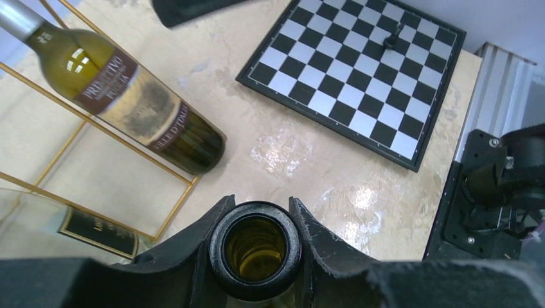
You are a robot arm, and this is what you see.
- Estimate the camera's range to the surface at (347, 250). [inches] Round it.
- ~3 inches.
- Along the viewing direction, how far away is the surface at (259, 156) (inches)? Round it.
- ~17 inches.
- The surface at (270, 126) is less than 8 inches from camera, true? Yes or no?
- No.
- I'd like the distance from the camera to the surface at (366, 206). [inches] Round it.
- ~16 inches.
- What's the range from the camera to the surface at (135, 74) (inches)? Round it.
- ~11 inches.
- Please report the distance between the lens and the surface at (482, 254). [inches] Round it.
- ~15 inches.
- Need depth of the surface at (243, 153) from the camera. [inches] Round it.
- ~17 inches.
